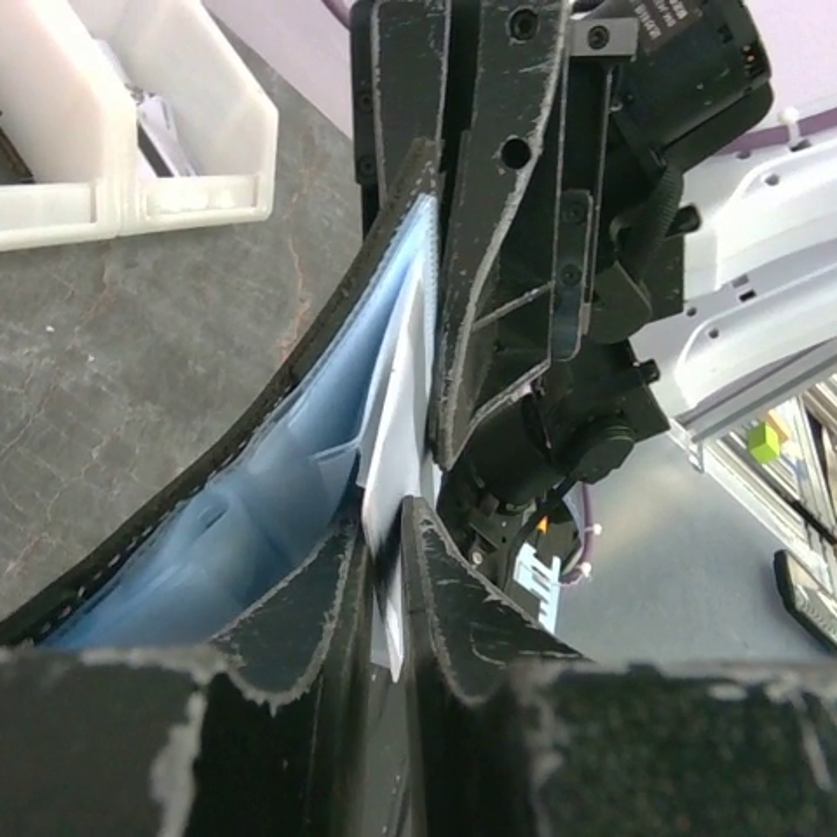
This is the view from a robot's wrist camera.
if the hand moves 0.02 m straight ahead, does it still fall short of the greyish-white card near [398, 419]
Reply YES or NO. NO
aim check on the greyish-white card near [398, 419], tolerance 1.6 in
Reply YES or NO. YES
